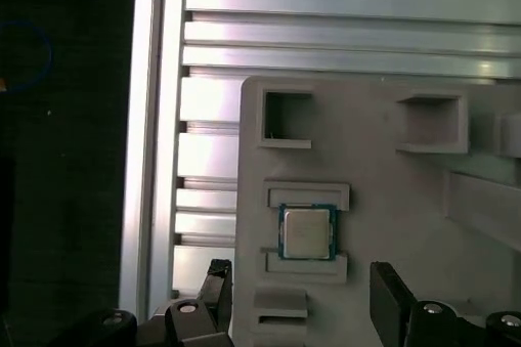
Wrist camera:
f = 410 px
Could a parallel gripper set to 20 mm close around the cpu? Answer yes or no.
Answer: no
